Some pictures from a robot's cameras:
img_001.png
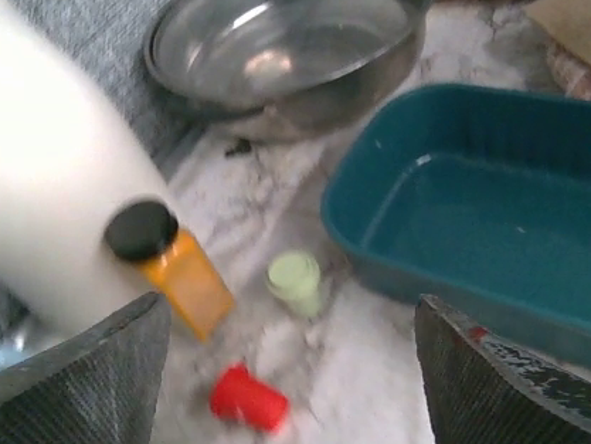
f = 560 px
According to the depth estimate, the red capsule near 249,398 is 33 cm from the camera.
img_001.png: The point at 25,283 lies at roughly 36 cm from the camera.
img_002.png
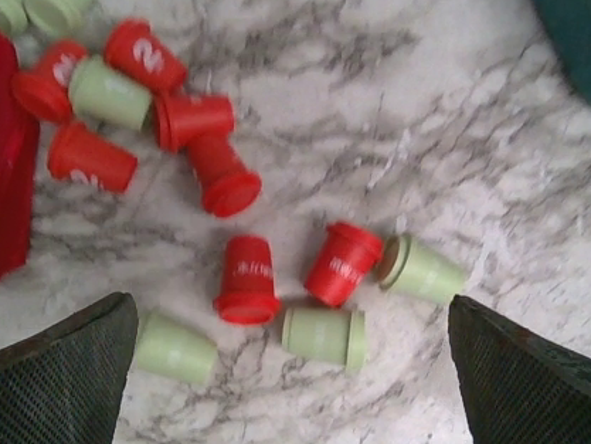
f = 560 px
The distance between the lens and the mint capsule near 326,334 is 29 cm.
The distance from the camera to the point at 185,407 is 30 cm.
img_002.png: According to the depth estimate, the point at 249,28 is 36 cm from the camera.
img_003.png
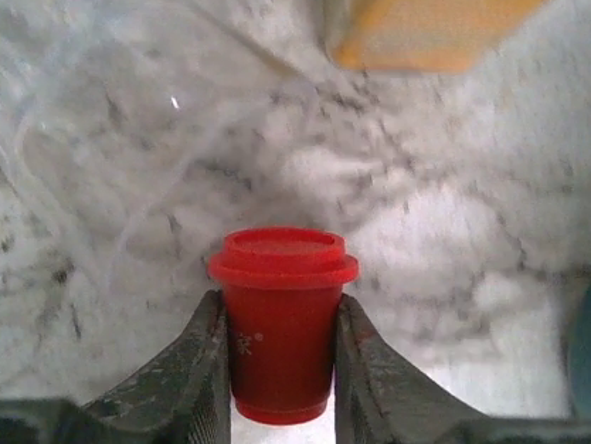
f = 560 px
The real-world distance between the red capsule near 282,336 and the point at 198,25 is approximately 9 cm.
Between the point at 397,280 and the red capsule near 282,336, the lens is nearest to the red capsule near 282,336.
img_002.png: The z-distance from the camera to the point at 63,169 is 30 cm.
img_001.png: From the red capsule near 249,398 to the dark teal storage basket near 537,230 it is 22 cm.
